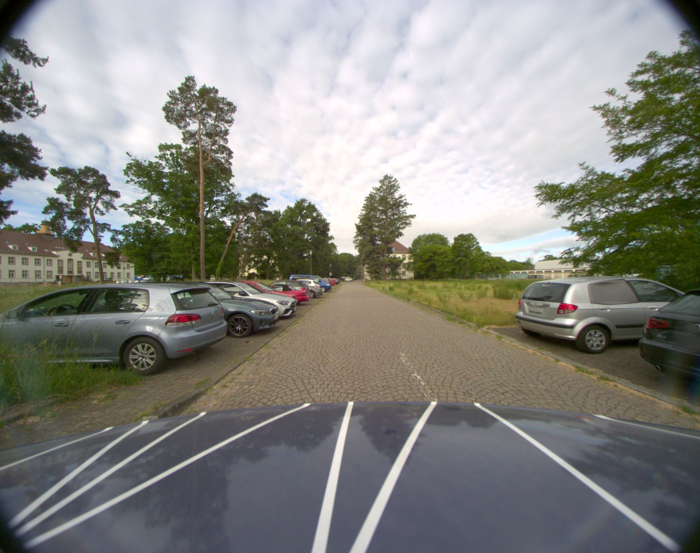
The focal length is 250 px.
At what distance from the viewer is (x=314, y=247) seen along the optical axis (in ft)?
249

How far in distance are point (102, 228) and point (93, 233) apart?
311cm

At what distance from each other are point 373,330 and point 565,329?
15.3 feet

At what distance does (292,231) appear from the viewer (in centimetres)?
7440

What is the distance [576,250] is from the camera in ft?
32.1

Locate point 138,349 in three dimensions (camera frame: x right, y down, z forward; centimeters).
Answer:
(-333, 110, 386)

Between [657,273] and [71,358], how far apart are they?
1239 cm

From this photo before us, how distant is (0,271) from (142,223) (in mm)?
46474

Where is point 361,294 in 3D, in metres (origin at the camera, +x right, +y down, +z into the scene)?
(1.01, 1.49, 24.73)

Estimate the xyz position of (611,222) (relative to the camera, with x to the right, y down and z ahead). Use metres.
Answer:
(7.53, -1.66, 7.13)

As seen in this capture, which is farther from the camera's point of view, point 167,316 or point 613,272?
point 613,272

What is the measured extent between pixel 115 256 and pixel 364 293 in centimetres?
5017

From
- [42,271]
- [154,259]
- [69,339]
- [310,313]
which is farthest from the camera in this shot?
[42,271]

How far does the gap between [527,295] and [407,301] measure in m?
10.6

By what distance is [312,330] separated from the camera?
8053 mm

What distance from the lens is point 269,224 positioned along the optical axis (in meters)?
54.3

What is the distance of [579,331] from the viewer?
4.72 meters

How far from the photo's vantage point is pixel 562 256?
30.1ft

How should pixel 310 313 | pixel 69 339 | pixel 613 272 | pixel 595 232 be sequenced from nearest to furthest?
1. pixel 69 339
2. pixel 595 232
3. pixel 613 272
4. pixel 310 313

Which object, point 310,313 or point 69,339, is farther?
point 310,313

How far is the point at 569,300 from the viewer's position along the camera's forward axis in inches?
194

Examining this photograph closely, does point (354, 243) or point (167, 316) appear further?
point (354, 243)

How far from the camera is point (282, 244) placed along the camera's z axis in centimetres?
6513
